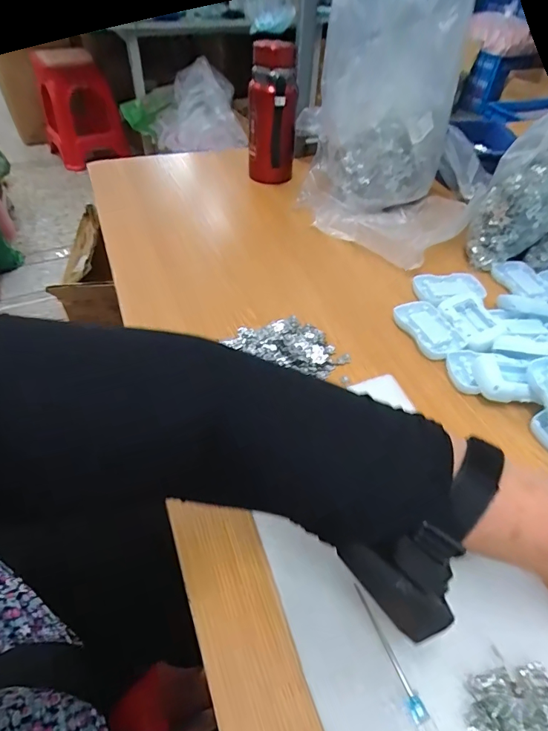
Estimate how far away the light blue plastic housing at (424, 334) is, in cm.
52.9
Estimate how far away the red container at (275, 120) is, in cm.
80.8
